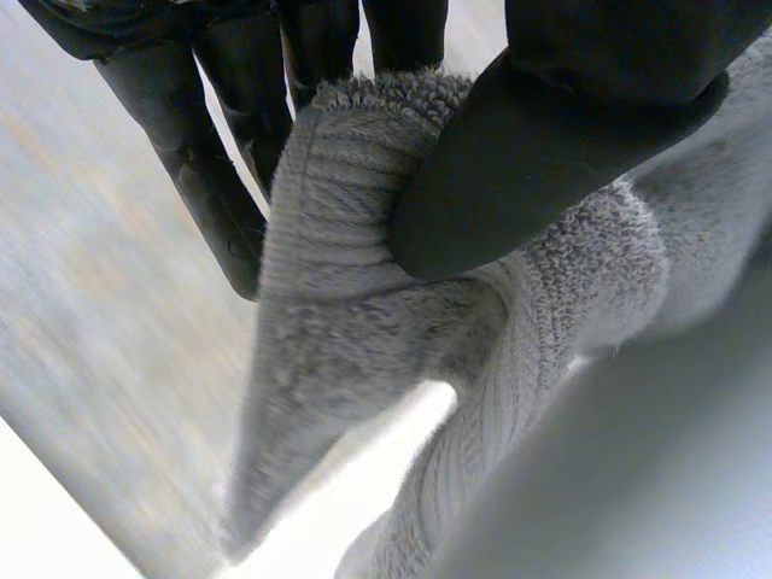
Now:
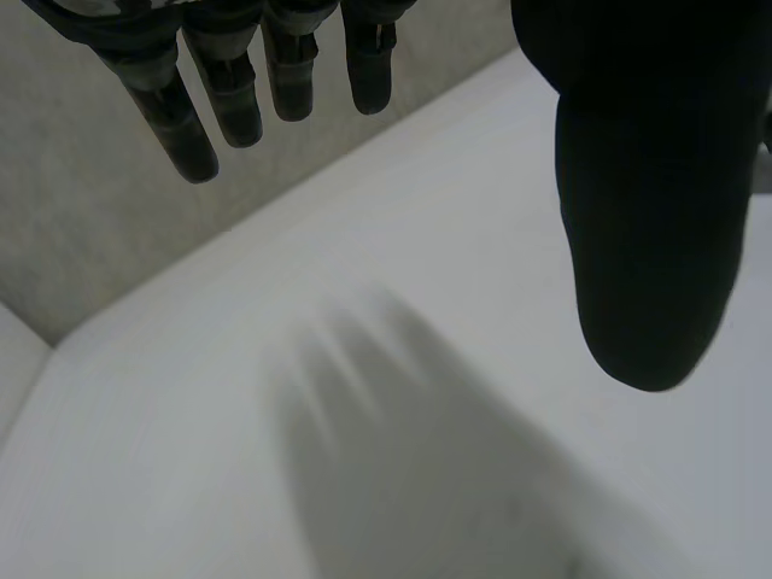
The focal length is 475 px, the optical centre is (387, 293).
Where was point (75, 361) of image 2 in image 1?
out of view
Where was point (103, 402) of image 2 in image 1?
out of view
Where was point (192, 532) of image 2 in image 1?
out of view
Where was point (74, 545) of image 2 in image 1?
out of view
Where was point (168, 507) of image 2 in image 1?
out of view
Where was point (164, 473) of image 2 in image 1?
out of view
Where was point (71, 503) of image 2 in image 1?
out of view
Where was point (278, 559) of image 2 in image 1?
out of view
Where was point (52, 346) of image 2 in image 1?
out of view
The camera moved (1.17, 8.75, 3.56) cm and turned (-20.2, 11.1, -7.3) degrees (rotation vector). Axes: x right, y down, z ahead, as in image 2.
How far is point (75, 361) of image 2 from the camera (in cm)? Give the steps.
Same point in image 1: out of view, so can't triangulate
Depth by eye ~ 50.9 cm
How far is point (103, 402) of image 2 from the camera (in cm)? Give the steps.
Same point in image 1: out of view, so can't triangulate
Depth by eye ~ 40.7 cm
